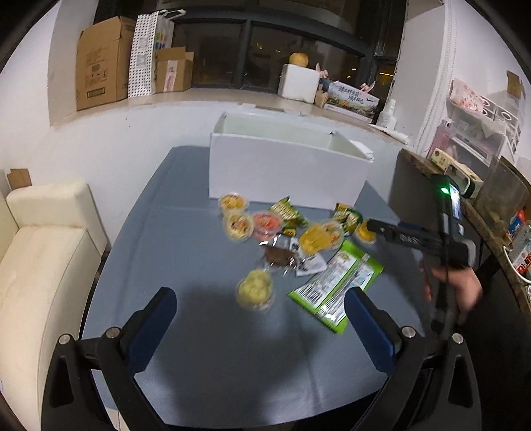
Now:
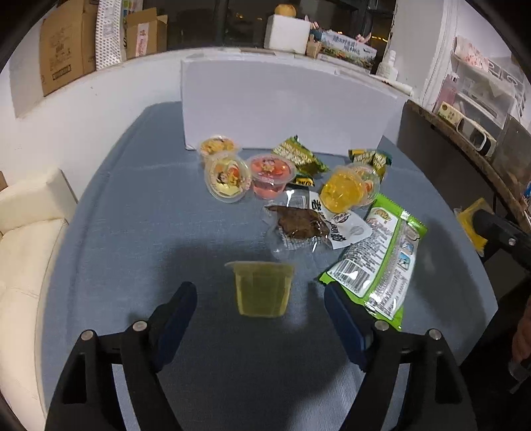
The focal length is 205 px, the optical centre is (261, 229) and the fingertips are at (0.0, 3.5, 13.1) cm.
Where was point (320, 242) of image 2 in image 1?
[289, 270]
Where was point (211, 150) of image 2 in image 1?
[228, 204]
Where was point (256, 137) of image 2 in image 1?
[262, 192]
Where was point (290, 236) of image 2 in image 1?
[270, 264]
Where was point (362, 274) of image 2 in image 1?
[317, 293]
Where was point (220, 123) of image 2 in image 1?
[236, 182]
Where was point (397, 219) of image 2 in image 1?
[356, 260]
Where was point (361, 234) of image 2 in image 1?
[319, 268]
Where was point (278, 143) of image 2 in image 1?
[275, 201]
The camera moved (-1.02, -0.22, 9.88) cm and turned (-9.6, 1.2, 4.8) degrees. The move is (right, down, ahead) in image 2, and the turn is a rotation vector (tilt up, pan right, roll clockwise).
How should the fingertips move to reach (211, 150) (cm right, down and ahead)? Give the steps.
Same point in image 1: (228, 204)
Lens distortion: too large to triangulate
Depth ≈ 19.1 cm
Right of the camera ≈ -5.1 cm
Down from the camera ≈ -8.0 cm
From the fingertips = (right, down, depth) − fingertips = (-5.1, -8.0, 19.1) − (0.0, 3.5, 13.1) = (-5.1, -11.5, 6.0) cm
Between the fingers? no
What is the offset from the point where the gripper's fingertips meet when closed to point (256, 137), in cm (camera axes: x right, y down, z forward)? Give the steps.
Same point in image 1: (262, 192)
Lens distortion: too large to triangulate
Depth ≈ 23.9 cm
Right of the camera ≈ -0.6 cm
Down from the camera ≈ -11.5 cm
From the fingertips = (right, down, depth) − fingertips = (-0.6, -11.5, 23.9) − (0.0, 3.5, 13.1) = (-0.6, -15.0, 10.8) cm
Between the fingers? no
